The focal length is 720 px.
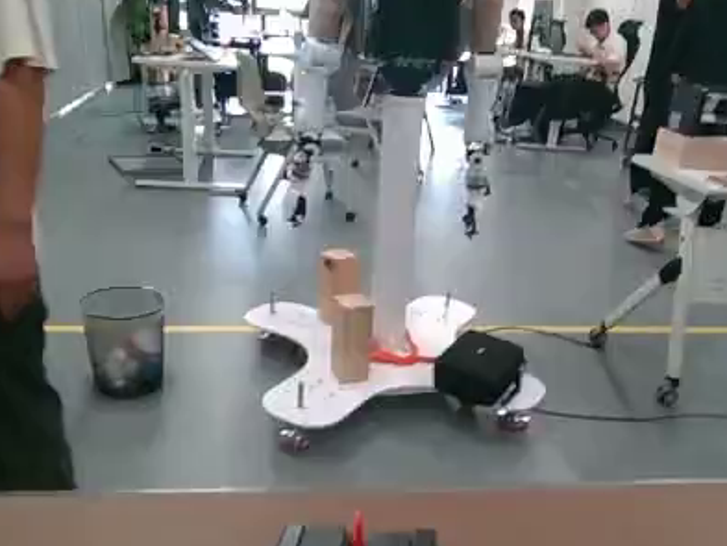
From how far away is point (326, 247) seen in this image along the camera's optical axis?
367.6 cm

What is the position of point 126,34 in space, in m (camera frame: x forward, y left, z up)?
(7.792, 2.441, 2.454)

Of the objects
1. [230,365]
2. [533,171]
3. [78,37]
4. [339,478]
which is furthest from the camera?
[78,37]

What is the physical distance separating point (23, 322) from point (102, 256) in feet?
7.382

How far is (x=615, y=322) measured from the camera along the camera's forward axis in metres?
2.681

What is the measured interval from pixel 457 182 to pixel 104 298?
10.920ft

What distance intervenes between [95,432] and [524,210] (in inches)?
126.63

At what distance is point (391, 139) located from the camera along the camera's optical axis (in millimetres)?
2109

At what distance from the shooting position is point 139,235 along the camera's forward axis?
366.2cm

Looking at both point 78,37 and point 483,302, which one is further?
point 78,37

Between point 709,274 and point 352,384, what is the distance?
122.5 cm

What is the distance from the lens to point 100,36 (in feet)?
25.384

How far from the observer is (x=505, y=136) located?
674.9 centimetres

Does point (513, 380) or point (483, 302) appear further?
point (483, 302)

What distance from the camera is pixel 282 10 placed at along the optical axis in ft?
22.720

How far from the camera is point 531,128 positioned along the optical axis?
6.741 meters

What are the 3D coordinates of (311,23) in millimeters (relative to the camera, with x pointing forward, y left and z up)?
(1964, 133, 655)

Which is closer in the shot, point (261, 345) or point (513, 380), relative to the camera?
point (513, 380)

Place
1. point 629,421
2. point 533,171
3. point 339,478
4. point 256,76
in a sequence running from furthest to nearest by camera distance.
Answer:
point 533,171 → point 256,76 → point 629,421 → point 339,478

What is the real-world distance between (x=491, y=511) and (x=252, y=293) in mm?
2485

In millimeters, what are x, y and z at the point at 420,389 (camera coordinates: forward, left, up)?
(2133, -174, -353)

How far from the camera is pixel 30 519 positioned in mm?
595

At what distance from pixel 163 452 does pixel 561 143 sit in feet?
18.818
